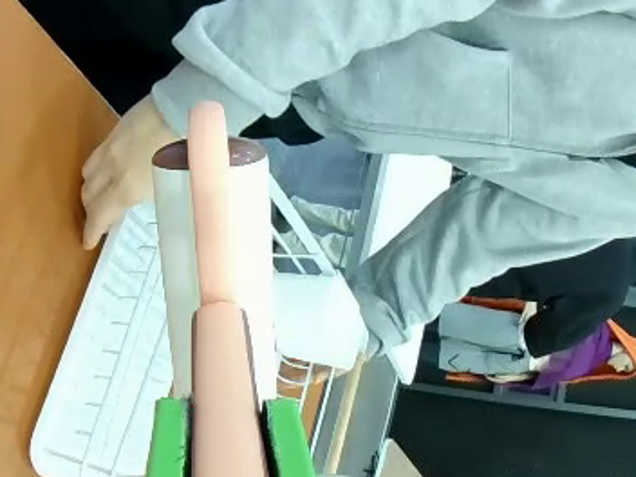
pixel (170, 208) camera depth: 17.6 cm
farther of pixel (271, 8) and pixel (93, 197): pixel (93, 197)
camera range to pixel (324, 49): 45.0 cm
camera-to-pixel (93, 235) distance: 53.2 cm
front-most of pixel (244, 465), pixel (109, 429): pixel (244, 465)
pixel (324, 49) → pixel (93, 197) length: 22.5 cm
